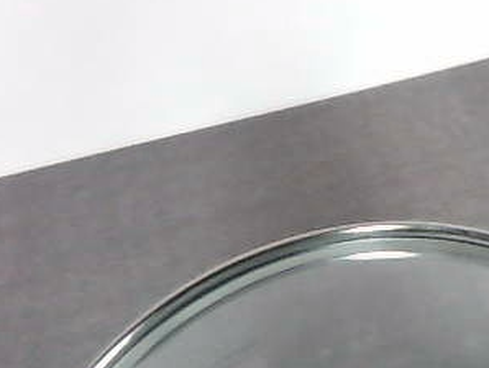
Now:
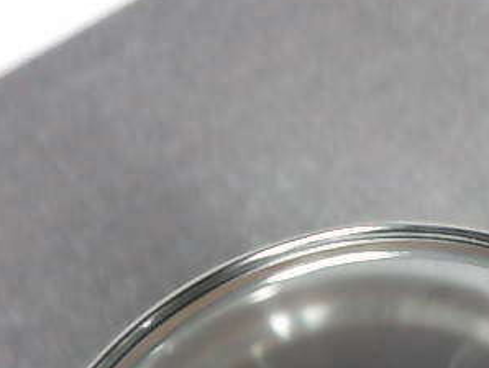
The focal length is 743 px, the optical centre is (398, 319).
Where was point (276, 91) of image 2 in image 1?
out of view
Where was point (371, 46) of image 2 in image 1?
out of view
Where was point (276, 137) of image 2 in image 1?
out of view
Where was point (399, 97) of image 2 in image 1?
out of view
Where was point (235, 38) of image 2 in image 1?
out of view
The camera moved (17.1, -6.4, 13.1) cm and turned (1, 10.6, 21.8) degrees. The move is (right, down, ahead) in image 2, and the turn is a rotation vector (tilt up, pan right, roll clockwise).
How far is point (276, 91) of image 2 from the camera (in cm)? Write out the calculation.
Same point in image 1: out of view, so can't triangulate
Estimated depth ≈ 45.7 cm
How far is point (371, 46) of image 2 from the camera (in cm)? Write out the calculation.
Same point in image 1: out of view, so can't triangulate
Estimated depth ≈ 47.5 cm
